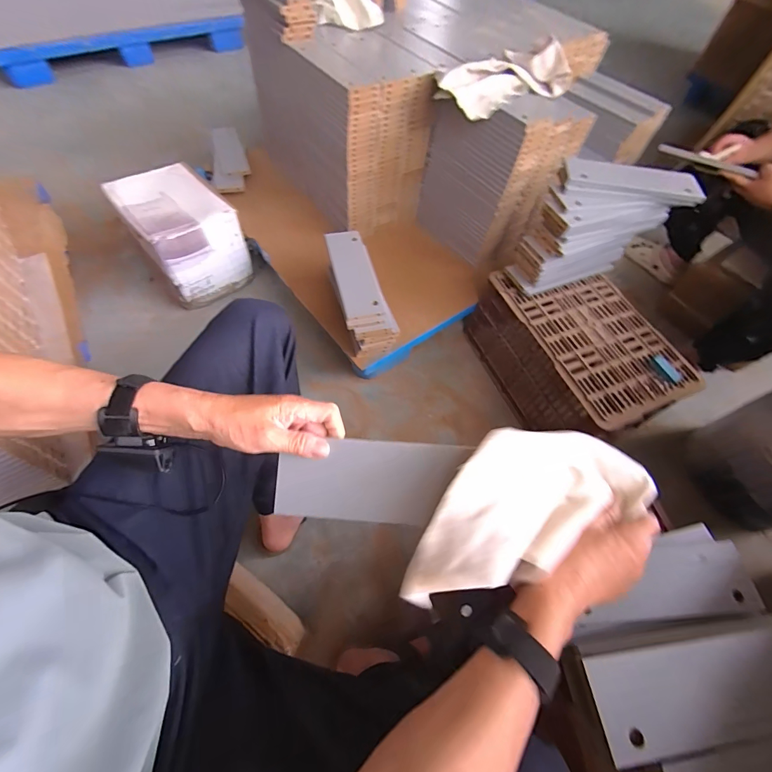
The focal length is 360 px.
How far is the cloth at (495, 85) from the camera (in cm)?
80.3
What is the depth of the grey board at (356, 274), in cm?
81.7
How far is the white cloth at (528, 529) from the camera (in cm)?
33.4
